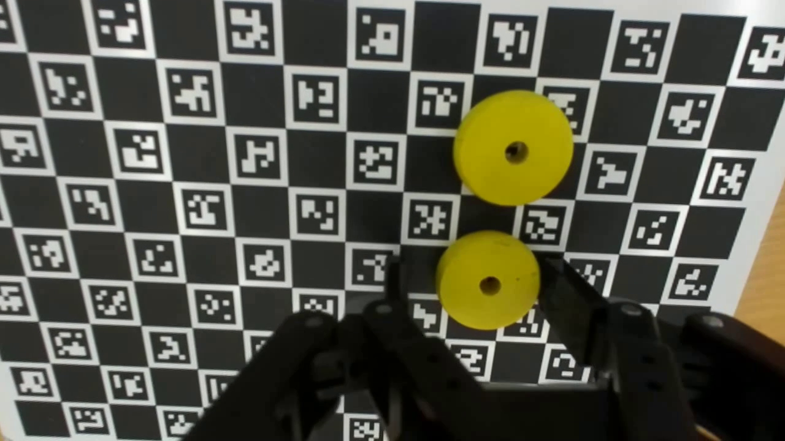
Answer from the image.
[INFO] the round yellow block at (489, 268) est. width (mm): 36
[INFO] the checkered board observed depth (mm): 149
